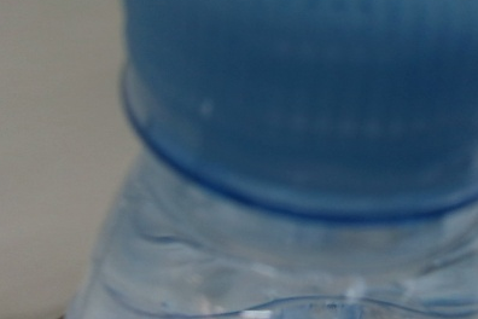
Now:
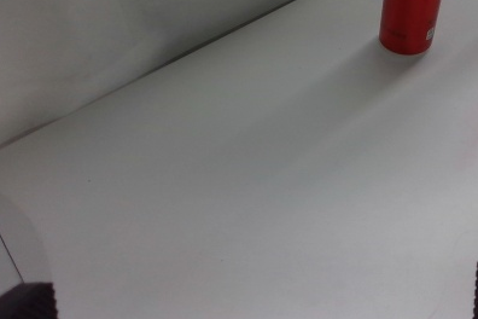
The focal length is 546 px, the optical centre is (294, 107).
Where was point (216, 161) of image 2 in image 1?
out of view
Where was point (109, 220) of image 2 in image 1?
out of view
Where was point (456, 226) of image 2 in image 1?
out of view
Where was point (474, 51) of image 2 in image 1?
out of view
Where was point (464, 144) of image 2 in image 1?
out of view
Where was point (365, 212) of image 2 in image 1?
out of view
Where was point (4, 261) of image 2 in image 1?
out of view
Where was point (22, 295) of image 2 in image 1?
on the gripper
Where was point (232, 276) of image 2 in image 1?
out of view
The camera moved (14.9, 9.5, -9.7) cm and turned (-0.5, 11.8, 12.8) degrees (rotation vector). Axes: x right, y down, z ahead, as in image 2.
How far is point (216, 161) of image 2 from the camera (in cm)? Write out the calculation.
In image 1: out of view, so can't triangulate
Depth by eye ≈ 46.5 cm
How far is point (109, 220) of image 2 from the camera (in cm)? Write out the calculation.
In image 1: out of view, so can't triangulate
Depth by eye ≈ 43.8 cm
